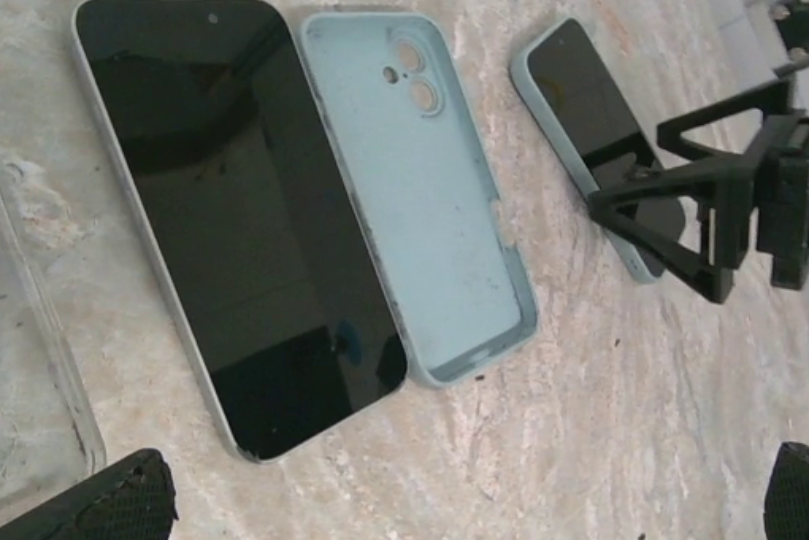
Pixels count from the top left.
Operator: Looking at this photo, what's the depth of the phone at (218, 145)?
Robot: approx. 195mm
Operator: Looking at this photo, what's the depth of the pale blue case at (416, 172)?
Robot: approx. 257mm
Operator: Does the extended centerline of the gripper come within 10mm of the pale blue case at (416, 172)?
Robot: no
Operator: how do i move the hand so it points straight at the phone at (218, 145), left/right and up/down
Robot: left by 78mm and up by 17mm
